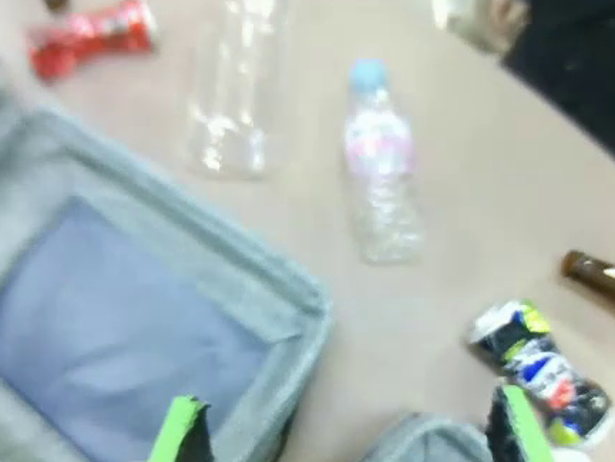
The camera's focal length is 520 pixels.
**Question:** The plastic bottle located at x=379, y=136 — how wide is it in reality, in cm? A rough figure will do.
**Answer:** roughly 6 centimeters

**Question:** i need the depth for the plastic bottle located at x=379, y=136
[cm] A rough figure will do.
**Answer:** roughly 40 centimeters

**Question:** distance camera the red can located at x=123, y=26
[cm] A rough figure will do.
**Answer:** roughly 40 centimeters

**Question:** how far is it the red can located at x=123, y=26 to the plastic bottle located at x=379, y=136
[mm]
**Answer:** roughly 256 millimeters

